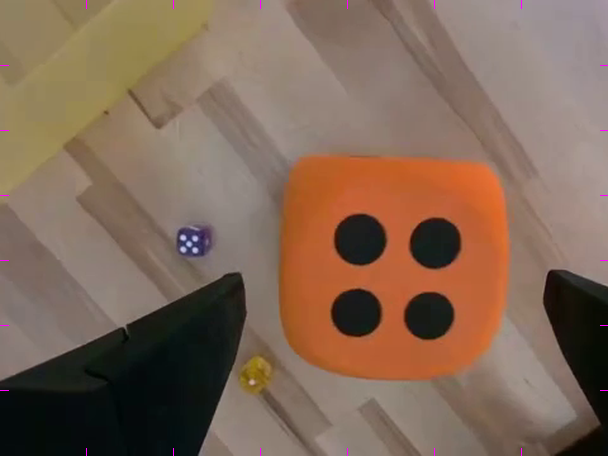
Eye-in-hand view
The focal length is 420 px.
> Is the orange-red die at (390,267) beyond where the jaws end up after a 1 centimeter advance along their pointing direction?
yep
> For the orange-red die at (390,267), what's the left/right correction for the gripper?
0.2 centimeters to the left
